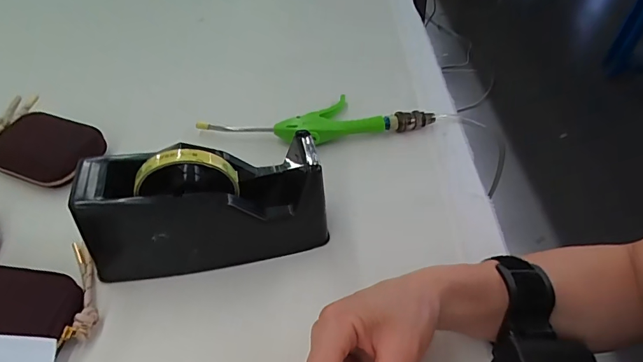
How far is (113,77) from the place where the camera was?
547mm

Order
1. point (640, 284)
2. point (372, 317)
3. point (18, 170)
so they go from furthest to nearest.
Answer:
point (18, 170) > point (640, 284) > point (372, 317)

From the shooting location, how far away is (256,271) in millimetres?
379

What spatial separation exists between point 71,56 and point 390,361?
1.700ft

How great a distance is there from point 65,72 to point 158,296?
1.173ft

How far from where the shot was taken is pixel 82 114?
0.590 metres

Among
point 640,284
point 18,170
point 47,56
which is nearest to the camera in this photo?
point 640,284

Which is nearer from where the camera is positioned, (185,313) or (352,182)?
(185,313)

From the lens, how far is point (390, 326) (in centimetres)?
25.7

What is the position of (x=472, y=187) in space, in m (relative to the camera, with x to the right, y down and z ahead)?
(0.159, 0.008, 0.447)

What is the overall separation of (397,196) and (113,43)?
1.238 ft

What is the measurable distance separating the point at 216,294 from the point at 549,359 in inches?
10.21

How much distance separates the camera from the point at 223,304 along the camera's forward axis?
0.365 metres

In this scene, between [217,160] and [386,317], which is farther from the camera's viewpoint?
[217,160]

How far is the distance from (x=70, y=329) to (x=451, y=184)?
374mm

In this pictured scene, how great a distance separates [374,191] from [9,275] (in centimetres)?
33.8

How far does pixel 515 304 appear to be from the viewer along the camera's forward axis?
30.6 centimetres

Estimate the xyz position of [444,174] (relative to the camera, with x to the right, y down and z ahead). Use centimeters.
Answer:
(13.4, -0.7, 46.4)

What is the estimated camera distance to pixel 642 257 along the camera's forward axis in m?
0.334

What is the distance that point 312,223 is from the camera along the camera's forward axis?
0.369 metres

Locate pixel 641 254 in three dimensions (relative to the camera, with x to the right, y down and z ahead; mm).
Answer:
(251, 58, 336)

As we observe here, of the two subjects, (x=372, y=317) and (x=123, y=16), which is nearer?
(x=372, y=317)

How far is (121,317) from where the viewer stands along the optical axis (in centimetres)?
34.3
